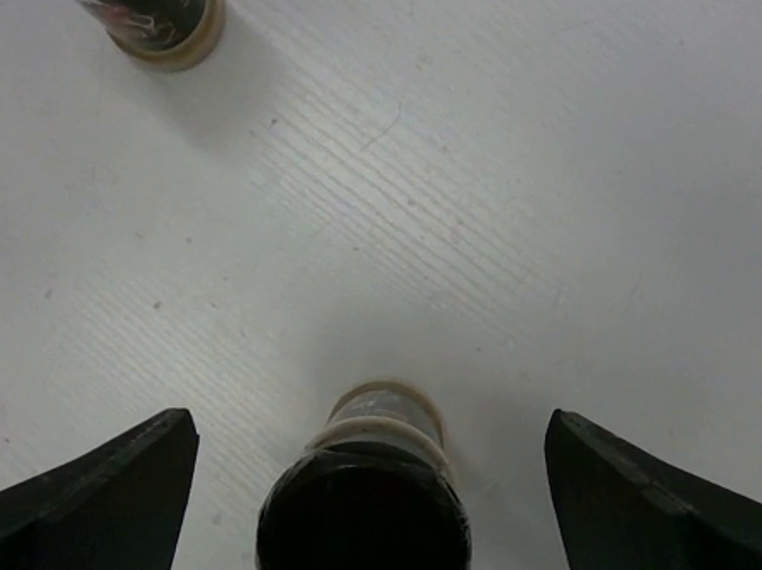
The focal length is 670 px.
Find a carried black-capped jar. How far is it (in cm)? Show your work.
Location: (363, 535)
Edges: (256, 549), (456, 497)
Apparent size = √((456 − 256)² + (549 − 497)²) = 207 px
Physical size ≈ 3.8 cm
Distance = focal length × physical size / apparent size = 670 × 3.8 / 207 = 12.3 cm
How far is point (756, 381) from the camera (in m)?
0.217
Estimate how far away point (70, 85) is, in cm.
22.8
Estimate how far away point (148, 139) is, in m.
0.227
